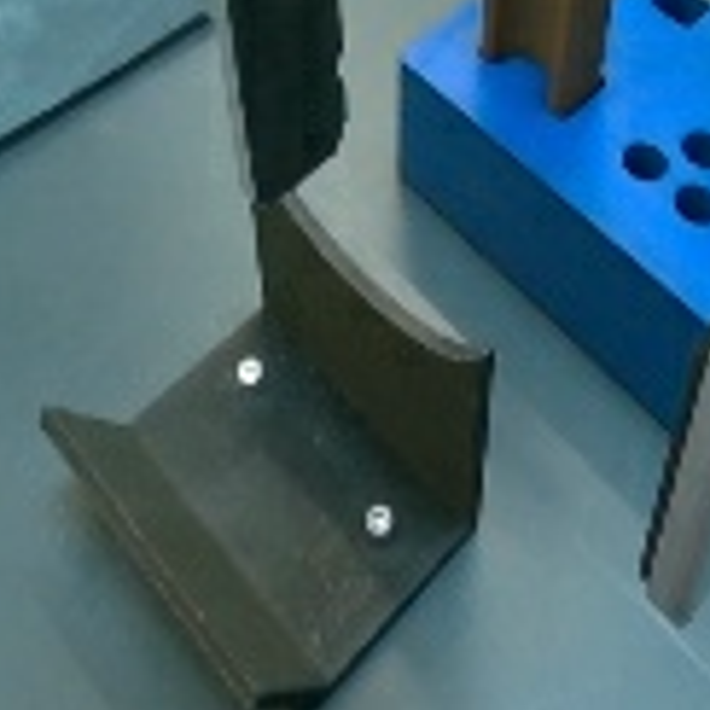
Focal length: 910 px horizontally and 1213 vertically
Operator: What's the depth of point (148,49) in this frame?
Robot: 497 mm
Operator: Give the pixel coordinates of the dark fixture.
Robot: (282,491)
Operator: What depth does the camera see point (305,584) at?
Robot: 324 mm
